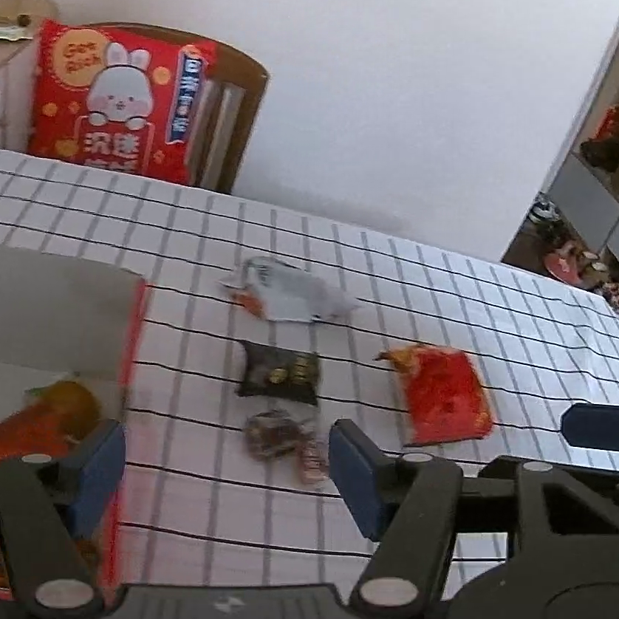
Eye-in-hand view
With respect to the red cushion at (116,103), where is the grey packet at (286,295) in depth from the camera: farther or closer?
Closer.

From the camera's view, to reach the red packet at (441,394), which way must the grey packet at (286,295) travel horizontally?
Right.

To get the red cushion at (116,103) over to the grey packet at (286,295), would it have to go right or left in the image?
Right.

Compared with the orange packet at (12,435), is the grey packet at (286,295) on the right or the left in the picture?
Right.

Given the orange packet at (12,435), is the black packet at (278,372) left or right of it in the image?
Right.

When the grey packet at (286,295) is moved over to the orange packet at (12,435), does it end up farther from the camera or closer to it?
Closer.

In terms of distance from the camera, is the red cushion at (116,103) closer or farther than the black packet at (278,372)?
Farther.

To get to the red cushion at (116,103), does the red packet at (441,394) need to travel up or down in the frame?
Up.

